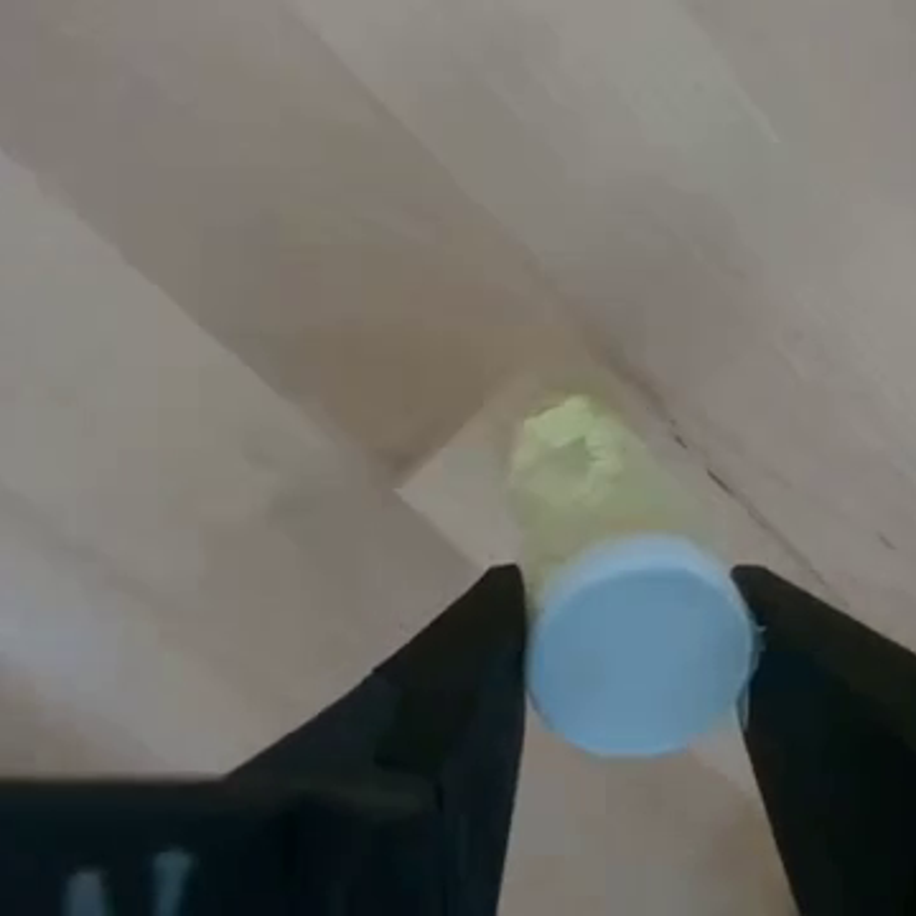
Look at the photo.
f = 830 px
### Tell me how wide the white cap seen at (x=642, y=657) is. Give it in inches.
Roughly 0.9 in.

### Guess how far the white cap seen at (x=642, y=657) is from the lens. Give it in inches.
About 3.5 in.

